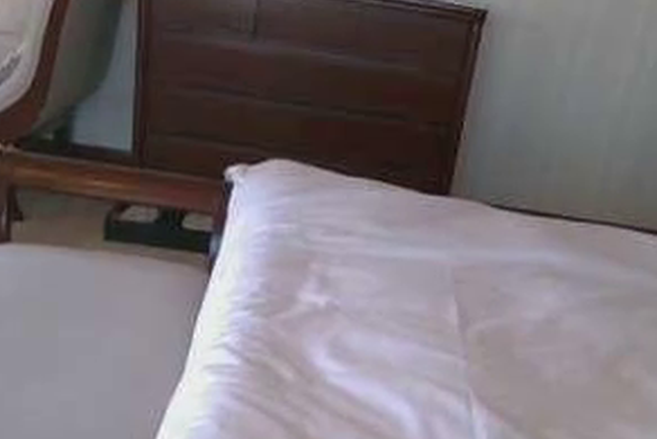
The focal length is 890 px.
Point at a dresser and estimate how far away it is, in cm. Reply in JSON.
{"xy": [338, 73], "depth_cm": 304.7}
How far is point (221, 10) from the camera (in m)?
2.957
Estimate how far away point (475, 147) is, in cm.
363.4
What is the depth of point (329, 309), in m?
1.173
